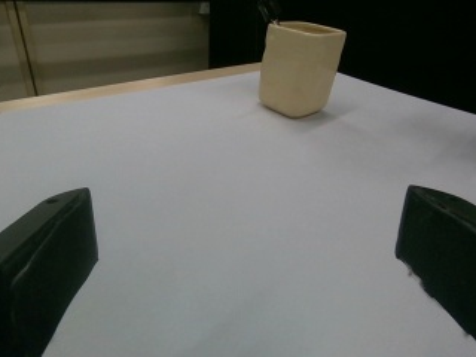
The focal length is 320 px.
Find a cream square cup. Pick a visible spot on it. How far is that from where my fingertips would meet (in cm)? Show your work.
Where the fingertips would meet: at (242, 200), depth ≈ 11.4 cm
Cream square cup: at (302, 43), depth ≈ 38.7 cm
Forward = object depth − fingertip depth = 38.7 − 11.4 = 27.3 cm
Right of the fingertips ≈ 9.6 cm
Down from the fingertips ≈ -17.0 cm
Straight-line distance = √(forward² + right² + down²) = √(27.3² + 9.6² + (-17.0)²) = 33.6 cm
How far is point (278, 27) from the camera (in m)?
0.402
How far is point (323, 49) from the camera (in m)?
0.393
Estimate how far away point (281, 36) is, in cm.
40.2
